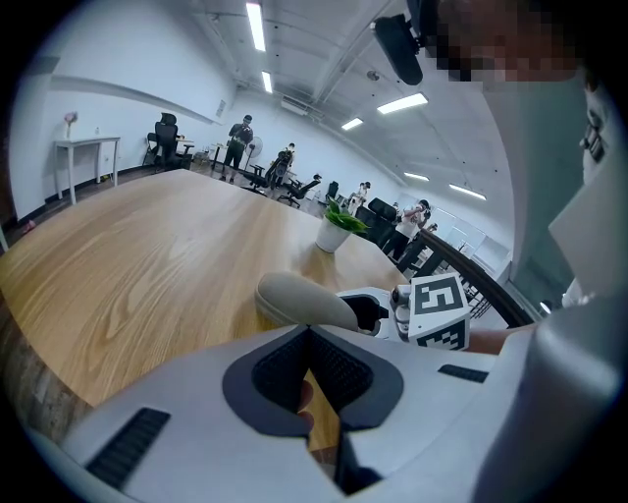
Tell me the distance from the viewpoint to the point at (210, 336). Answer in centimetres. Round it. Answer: 14 cm
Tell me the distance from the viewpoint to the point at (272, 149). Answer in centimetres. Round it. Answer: 455 cm
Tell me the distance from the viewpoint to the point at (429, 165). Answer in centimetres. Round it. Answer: 422 cm
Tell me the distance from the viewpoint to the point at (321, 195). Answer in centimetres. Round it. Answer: 573 cm
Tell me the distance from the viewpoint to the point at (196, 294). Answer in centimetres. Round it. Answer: 17 cm
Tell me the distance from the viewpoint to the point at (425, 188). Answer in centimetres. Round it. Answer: 482 cm
